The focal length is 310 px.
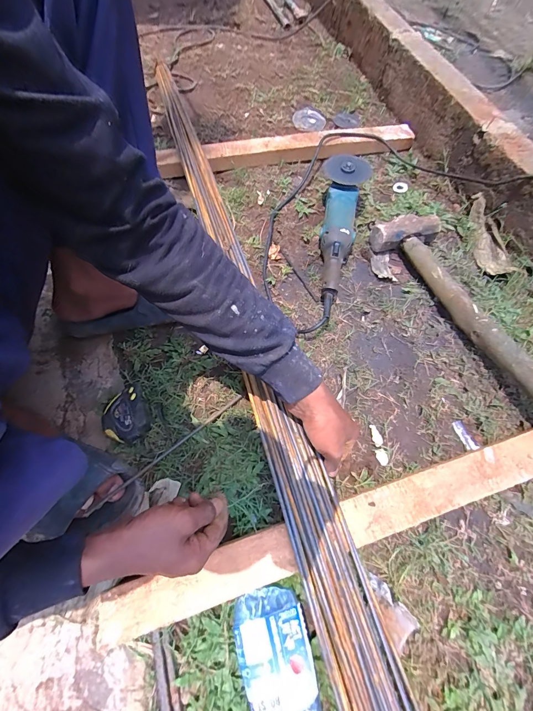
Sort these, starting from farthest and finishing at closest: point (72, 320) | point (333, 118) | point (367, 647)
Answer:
point (333, 118) > point (72, 320) > point (367, 647)

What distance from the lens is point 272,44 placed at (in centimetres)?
100.8

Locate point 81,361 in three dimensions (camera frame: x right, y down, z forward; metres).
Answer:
(-0.313, 0.010, 0.523)

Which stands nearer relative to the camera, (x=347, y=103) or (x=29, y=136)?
(x=29, y=136)

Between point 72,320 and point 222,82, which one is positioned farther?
point 222,82

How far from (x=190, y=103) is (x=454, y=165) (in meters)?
0.712

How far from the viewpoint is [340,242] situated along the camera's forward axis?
22.59 inches

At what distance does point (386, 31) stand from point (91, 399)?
115.7cm

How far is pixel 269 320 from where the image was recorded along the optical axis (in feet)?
1.077

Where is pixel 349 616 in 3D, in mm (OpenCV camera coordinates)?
(90, 283, 336)

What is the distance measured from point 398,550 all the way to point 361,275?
46.5 cm

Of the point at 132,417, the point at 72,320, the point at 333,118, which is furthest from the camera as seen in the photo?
the point at 333,118

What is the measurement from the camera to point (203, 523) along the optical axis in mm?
337

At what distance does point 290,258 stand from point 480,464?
46.8 cm

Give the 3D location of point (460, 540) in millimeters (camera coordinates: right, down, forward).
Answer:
(257, 246, 410)

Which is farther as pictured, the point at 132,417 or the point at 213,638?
the point at 132,417

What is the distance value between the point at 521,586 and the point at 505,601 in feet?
0.102

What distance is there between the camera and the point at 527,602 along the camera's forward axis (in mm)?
385

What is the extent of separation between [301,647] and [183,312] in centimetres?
39.1

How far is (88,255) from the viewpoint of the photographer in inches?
10.63

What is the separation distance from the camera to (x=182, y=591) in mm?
354

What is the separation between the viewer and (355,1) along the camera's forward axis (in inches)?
35.10

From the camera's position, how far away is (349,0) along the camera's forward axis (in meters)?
0.904
